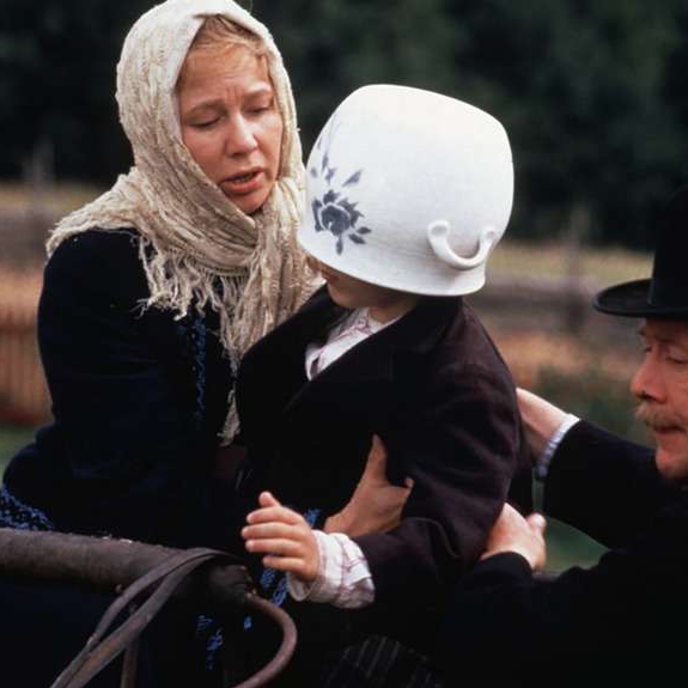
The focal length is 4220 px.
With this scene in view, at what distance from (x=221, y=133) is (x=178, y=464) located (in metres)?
0.60

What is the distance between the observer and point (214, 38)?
6.93m

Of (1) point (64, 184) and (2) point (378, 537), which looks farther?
(1) point (64, 184)

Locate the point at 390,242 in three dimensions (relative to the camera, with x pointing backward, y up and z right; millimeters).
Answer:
(-5986, 144, 66)

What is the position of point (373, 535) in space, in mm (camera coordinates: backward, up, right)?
(-5725, -260, 41)

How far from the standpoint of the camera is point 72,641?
22.8 ft

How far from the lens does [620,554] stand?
529cm

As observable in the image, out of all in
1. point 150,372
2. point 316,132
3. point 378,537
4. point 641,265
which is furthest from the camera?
point 316,132

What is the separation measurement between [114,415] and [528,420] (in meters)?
0.67

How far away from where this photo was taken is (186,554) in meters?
5.52

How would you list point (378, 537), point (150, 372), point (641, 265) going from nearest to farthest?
1. point (378, 537)
2. point (150, 372)
3. point (641, 265)

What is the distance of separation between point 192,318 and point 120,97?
1.37 feet

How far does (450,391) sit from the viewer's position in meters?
6.02

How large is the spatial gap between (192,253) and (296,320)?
0.58m

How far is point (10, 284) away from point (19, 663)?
39.0 meters

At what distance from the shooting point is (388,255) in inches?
237

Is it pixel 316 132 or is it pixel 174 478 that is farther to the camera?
pixel 316 132

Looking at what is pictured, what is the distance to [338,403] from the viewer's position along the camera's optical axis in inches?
241

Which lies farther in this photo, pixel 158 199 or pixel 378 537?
pixel 158 199

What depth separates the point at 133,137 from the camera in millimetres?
7066

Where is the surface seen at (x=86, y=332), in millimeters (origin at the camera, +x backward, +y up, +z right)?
(-6892, 20, -420)

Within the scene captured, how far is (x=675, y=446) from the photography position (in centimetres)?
547

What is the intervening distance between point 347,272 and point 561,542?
2230 cm
